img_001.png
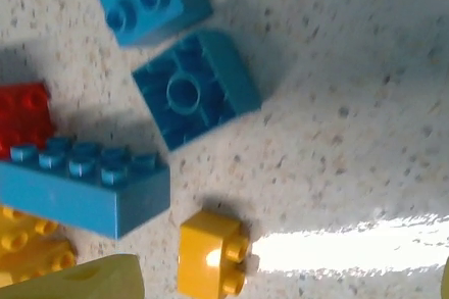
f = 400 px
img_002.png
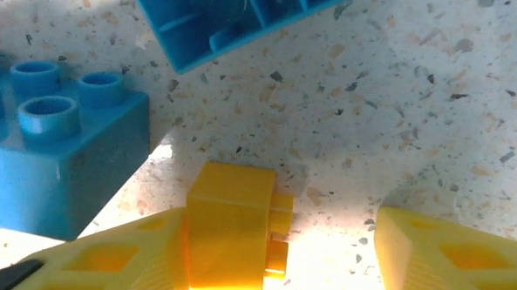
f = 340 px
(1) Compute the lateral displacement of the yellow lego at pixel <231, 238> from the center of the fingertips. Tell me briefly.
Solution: 0.013m to the left, more or less.
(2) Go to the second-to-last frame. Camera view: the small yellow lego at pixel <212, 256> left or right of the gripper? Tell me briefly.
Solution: Left, judging by the image.
